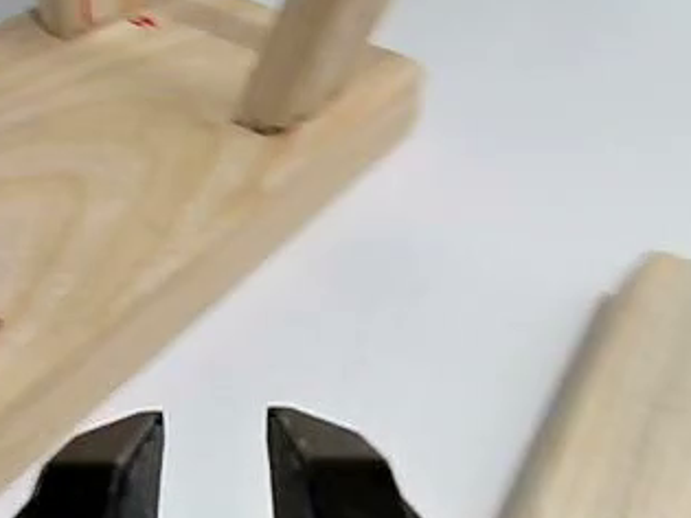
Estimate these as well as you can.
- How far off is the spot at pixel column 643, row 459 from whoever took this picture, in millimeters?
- 153 mm.
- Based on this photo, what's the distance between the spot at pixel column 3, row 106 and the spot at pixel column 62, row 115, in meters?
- 0.021 m.
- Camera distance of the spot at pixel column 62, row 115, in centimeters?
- 21.3 cm.
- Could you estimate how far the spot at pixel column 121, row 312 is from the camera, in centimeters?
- 15.7 cm.
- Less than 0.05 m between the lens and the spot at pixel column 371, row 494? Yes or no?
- No.
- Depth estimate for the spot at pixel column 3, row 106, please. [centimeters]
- 21.4 cm.
